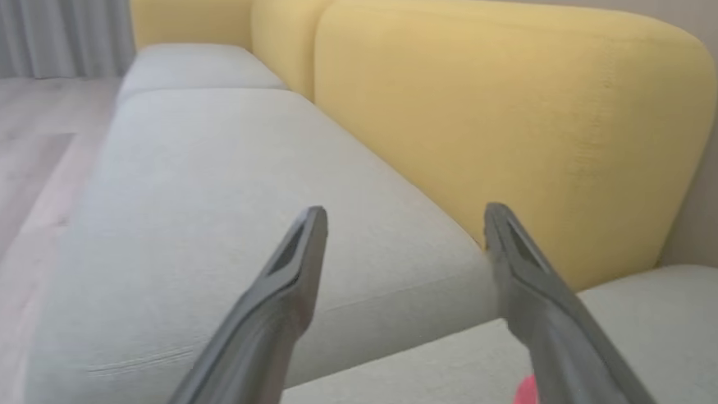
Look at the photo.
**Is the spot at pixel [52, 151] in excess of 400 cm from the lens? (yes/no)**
no

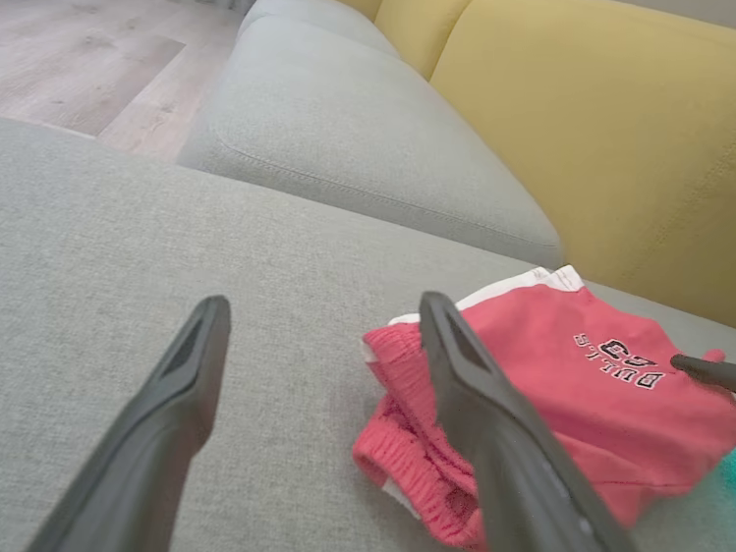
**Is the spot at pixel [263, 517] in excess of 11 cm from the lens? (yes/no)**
yes

